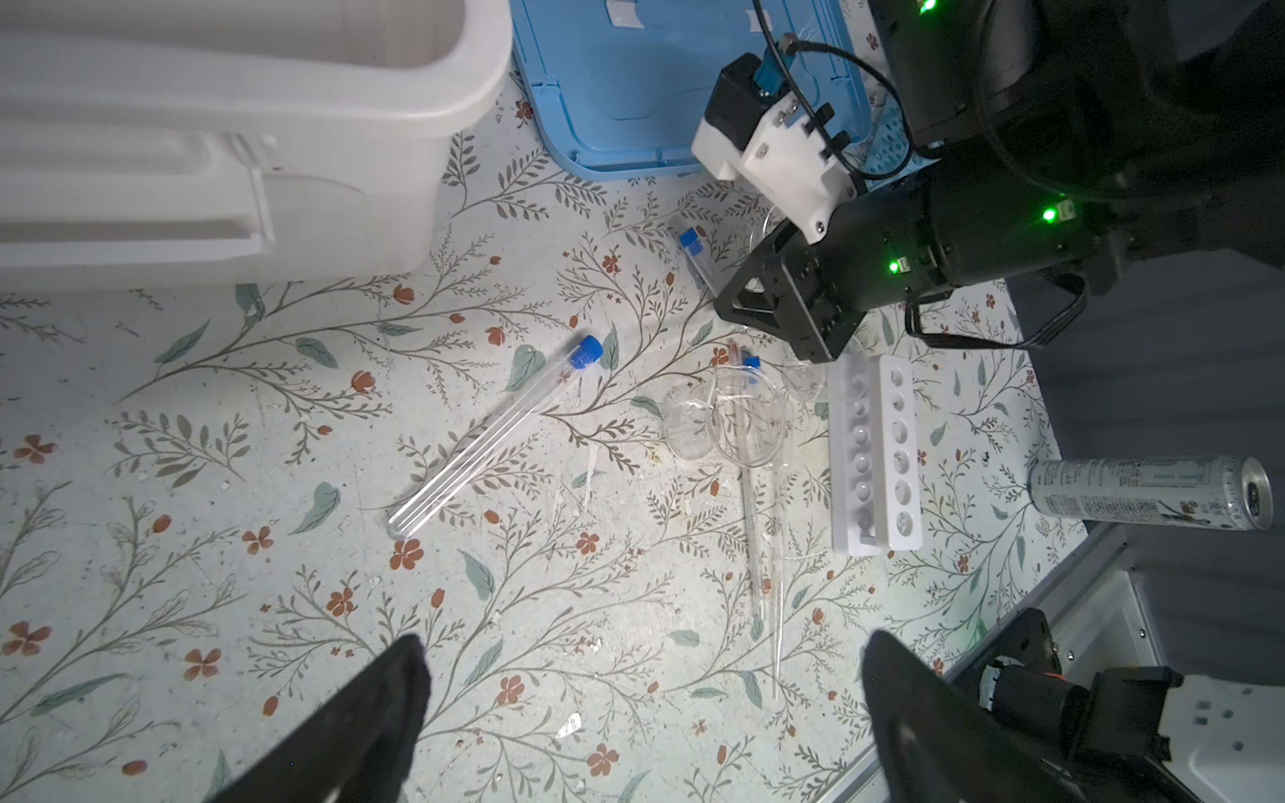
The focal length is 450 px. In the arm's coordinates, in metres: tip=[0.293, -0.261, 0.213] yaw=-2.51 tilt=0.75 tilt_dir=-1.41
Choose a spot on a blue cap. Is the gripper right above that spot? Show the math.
Blue cap: at (586, 352)
Spot straight below the gripper: (511, 553)
Gap right in the picture ≈ 0.040 m
Gap up in the picture ≈ 0.118 m
Picture right, in the arm's axes = (cos(yaw), sin(yaw)) = (cos(-2.51), sin(-2.51)) = (-0.807, -0.590)
Picture up, in the arm's axes = (-sin(yaw), cos(yaw)) = (0.590, -0.807)
Move = gap right × picture right + gap up × picture up = 0.040 × (-0.807, -0.590) + 0.118 × (0.590, -0.807) = (0.037, -0.119) m
New position = tip + move = (0.293, -0.261) + (0.037, -0.119) = (0.330, -0.380) m
Length of the move = √(0.037² + (-0.119)²) = 0.125 m
Lined up (within 0.02 m)? 0.125 ≥ 0.02, so no
